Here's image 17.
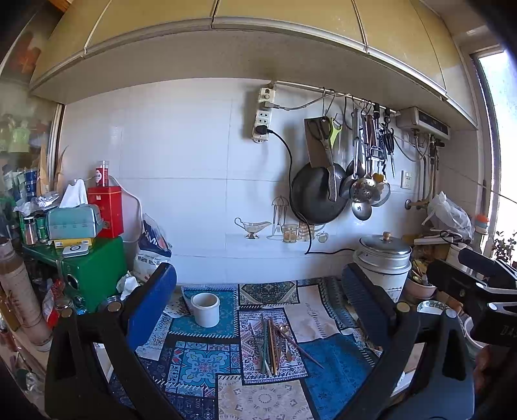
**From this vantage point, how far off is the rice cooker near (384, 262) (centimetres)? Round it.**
roughly 57 cm

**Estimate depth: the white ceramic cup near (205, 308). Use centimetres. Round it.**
roughly 53 cm

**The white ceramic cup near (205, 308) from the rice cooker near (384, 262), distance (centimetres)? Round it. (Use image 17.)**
roughly 61 cm

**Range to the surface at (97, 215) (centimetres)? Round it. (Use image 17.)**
roughly 50 cm

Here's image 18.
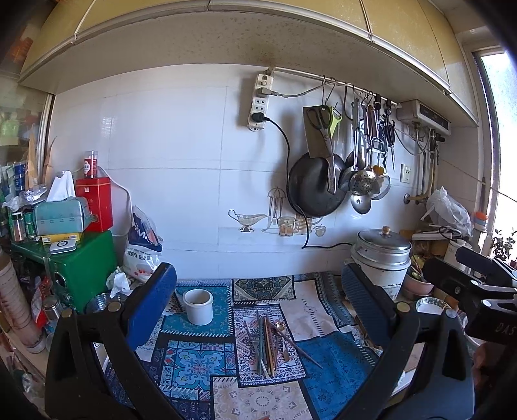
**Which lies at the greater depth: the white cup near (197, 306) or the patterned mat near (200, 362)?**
the white cup

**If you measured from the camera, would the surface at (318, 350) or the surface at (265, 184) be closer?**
the surface at (318, 350)

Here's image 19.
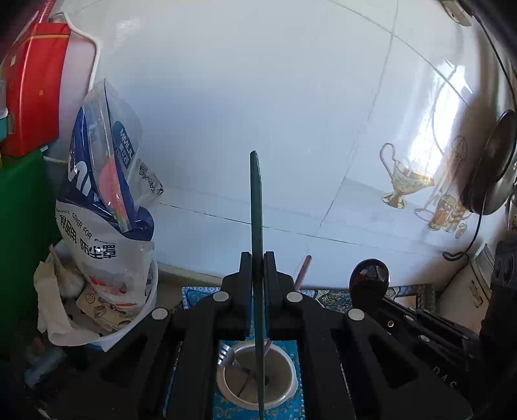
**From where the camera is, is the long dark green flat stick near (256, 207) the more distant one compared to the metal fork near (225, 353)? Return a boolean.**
false

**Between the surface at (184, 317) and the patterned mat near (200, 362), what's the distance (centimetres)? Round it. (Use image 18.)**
roughly 20 cm

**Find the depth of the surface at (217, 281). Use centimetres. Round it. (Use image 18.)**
roughly 71 cm

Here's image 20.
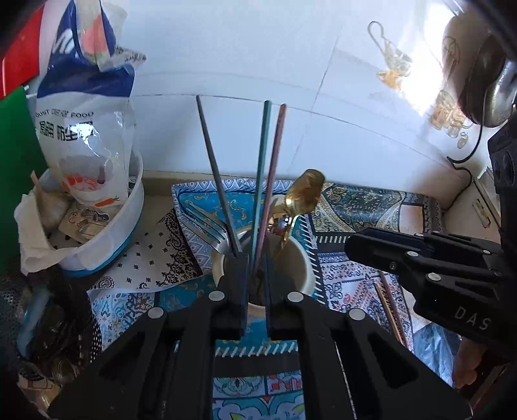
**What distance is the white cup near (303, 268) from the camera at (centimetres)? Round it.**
roughly 18 cm

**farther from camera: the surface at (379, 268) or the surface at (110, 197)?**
the surface at (110, 197)

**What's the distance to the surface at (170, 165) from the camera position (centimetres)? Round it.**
roughly 28 cm

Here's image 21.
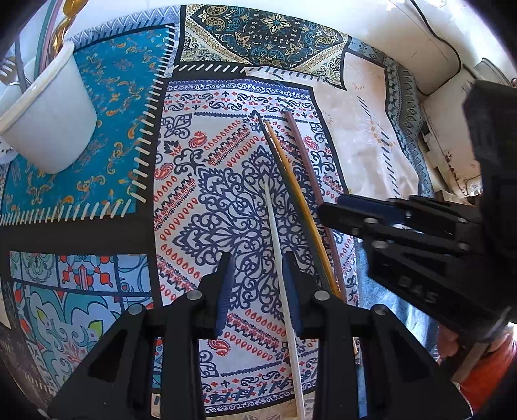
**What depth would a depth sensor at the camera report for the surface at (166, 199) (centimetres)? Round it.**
roughly 14 cm

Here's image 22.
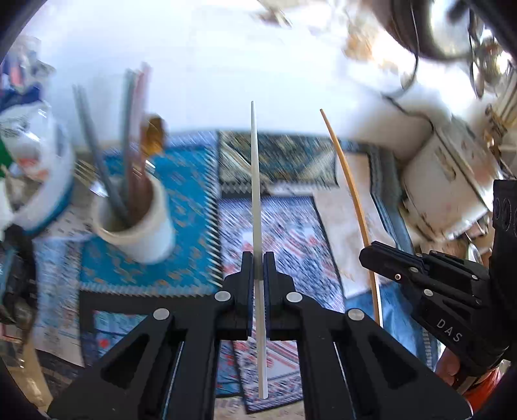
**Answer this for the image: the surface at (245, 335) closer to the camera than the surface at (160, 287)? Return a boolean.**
true

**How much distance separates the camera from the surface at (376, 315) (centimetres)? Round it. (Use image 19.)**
roughly 10 cm

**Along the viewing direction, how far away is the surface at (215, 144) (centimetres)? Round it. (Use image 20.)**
roughly 26 cm

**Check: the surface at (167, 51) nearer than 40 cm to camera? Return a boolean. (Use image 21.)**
true

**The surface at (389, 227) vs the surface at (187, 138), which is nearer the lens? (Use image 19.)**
the surface at (187, 138)

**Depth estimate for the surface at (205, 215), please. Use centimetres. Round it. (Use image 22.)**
roughly 29 cm

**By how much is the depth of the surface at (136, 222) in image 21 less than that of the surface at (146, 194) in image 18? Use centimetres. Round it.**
50 cm

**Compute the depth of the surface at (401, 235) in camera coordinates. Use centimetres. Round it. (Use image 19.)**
roughly 28 cm

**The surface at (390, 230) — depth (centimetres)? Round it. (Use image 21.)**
roughly 9 cm

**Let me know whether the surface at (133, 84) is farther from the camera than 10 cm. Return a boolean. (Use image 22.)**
true

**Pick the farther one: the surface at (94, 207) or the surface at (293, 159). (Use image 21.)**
the surface at (293, 159)

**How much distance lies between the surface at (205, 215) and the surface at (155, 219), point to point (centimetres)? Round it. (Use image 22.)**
roughly 11 cm

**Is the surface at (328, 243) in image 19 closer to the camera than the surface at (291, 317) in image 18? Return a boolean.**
true

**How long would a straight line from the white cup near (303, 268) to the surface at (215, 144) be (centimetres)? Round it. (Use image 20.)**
roughly 20 cm

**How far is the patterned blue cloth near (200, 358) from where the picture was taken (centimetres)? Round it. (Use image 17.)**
roughly 41 cm

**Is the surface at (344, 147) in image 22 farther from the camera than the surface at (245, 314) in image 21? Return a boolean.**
true

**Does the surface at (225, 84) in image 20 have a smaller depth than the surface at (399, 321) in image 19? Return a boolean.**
false

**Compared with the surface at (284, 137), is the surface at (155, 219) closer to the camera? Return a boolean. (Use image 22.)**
true

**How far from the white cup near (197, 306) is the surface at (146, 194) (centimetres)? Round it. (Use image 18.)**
roughly 41 cm

